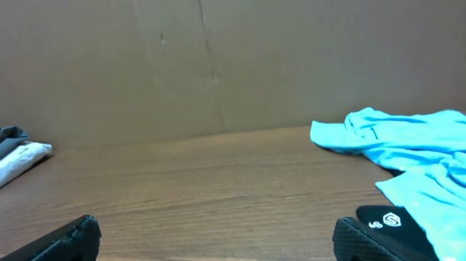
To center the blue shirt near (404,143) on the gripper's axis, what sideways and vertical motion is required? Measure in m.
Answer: 0.300 metres right, 0.102 metres down
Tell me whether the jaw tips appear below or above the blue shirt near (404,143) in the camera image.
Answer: below
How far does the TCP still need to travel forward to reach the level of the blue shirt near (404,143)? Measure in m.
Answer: about 0.290 metres
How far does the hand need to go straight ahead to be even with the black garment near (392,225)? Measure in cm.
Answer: about 15.1 centimetres
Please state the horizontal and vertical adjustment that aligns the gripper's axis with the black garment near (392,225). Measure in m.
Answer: 0.205 metres right, 0.142 metres down
